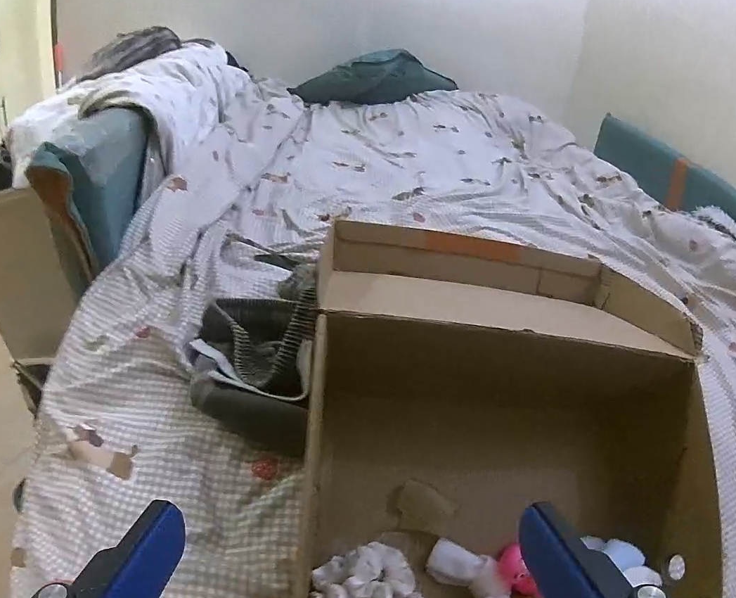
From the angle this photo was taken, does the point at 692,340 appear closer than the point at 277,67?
Yes

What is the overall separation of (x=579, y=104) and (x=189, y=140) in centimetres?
162.6

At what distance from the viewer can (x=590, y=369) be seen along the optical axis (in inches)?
11.09

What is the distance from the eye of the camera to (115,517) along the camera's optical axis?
0.255m

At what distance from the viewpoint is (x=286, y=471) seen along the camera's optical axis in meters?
0.311

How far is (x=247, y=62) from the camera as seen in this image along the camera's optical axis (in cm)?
137.7

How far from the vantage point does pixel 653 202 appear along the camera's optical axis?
937mm

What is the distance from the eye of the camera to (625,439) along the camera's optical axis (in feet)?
1.064

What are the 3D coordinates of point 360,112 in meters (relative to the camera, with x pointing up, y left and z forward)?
(0.612, 0.020, 1.322)

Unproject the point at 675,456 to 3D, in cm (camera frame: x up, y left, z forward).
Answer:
(-10.8, -24.2, 25.9)

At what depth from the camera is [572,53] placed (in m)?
1.512

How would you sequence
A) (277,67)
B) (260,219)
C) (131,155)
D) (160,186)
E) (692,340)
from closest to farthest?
(692,340), (131,155), (160,186), (260,219), (277,67)

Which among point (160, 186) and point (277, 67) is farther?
point (277, 67)

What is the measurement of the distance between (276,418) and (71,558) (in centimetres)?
20.2

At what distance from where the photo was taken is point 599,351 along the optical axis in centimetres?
26.3

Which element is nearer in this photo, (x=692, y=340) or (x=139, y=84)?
(x=692, y=340)

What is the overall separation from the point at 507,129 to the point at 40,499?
4.802 feet

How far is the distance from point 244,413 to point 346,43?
1.505 meters

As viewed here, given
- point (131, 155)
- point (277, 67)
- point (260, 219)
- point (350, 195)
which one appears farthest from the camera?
point (277, 67)

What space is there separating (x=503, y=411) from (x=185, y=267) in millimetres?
386

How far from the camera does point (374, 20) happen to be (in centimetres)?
137.2

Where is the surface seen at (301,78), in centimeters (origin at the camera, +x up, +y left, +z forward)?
(82.6, 23.0, 144.5)

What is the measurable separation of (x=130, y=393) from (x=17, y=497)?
2.437ft
